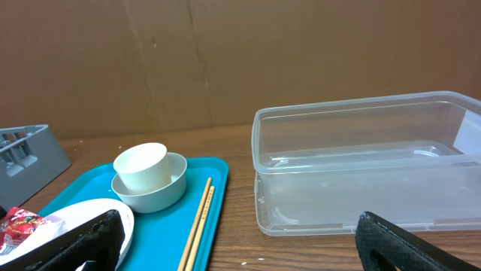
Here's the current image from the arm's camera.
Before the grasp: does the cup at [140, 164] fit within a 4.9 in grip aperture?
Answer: Yes.
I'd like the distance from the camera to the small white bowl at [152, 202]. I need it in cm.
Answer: Around 36.2 cm.
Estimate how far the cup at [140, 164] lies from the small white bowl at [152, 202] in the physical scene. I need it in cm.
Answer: Around 5.9 cm.
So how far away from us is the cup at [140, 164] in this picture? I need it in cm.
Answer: Around 36.9 cm.
